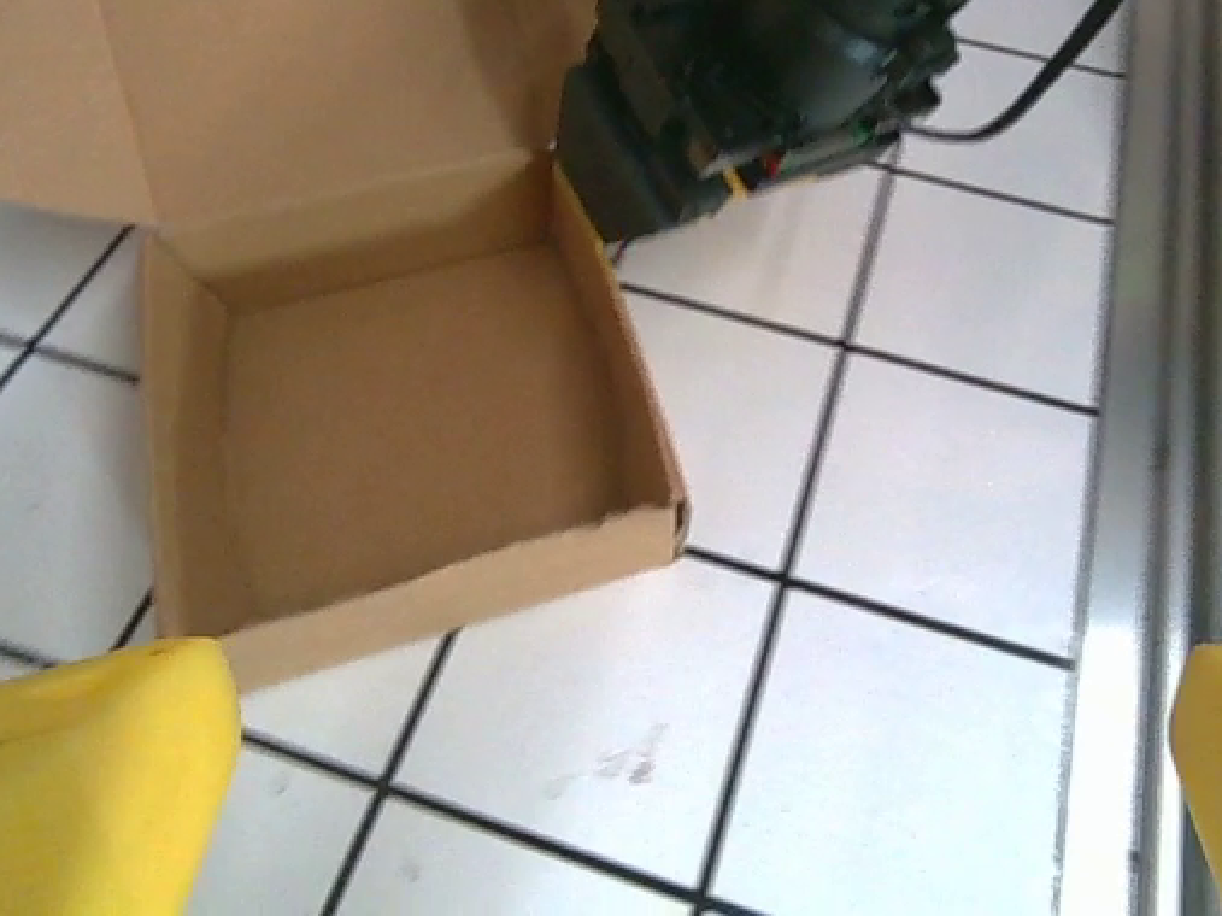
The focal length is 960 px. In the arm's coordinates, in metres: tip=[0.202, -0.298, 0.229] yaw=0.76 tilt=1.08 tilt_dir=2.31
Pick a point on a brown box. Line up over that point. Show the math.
Brown box: pixel (263, 6)
Going straight down, the gripper lands at: (668, 900)
Offset right in the image ≈ -0.150 m
Offset up in the image ≈ 0.266 m
Image right, in the arm's axes = (cos(yaw), sin(yaw)) = (cos(0.76), sin(0.76)) = (0.725, 0.689)
Image up, in the arm's axes = (-sin(yaw), cos(yaw)) = (-0.689, 0.725)
Move = offset right × image right + offset up × image up = -0.150 × (0.725, 0.689) + 0.266 × (-0.689, 0.725) = (-0.292, 0.090) m
Goal = tip + move = (0.202, -0.298) + (-0.292, 0.090) = (-0.090, -0.208) m
Length of the move = √((-0.292)² + 0.090²) = 0.306 m
Already lined up (within 0.02 m)? 0.306 ≥ 0.02, so no
